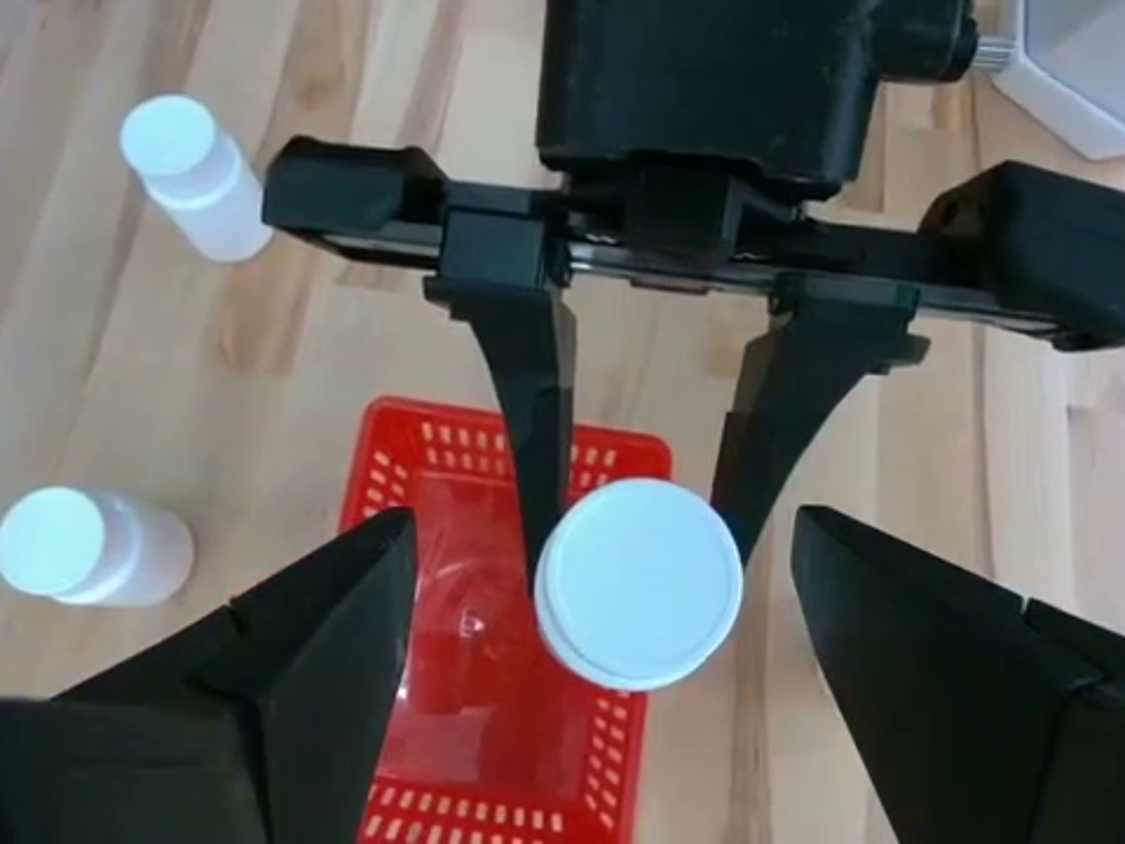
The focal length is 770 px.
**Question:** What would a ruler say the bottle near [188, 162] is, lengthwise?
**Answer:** 76mm.

